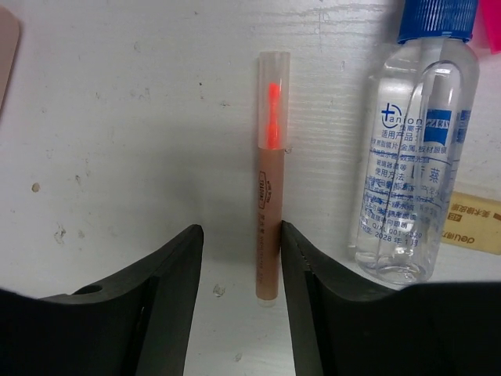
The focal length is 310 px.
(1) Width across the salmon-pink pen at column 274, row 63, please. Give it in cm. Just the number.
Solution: 1.1
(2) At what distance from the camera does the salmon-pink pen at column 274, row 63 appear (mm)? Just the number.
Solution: 129
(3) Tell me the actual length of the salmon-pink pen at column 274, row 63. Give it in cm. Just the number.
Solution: 12.5
